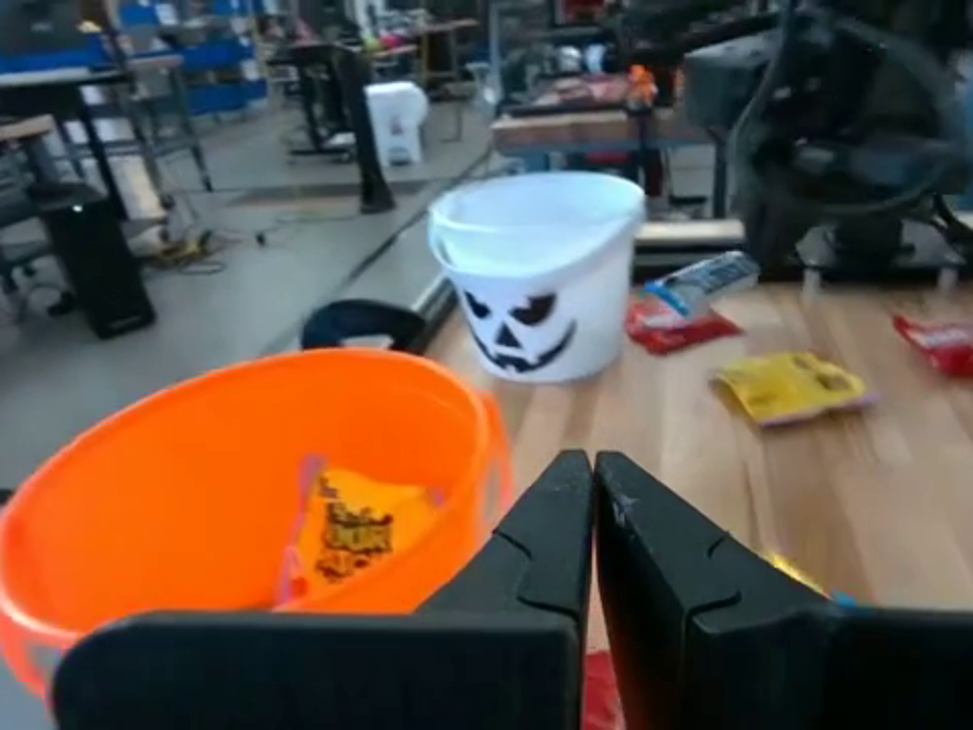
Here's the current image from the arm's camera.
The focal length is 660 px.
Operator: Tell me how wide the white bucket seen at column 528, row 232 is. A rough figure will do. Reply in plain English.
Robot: It measures about 121 mm.
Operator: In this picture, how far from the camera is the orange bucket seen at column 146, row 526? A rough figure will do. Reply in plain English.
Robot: It's 238 mm away.
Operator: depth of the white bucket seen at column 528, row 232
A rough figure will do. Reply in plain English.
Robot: Roughly 397 mm from the viewpoint.
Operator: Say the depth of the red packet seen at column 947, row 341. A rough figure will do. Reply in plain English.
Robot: Approximately 432 mm.
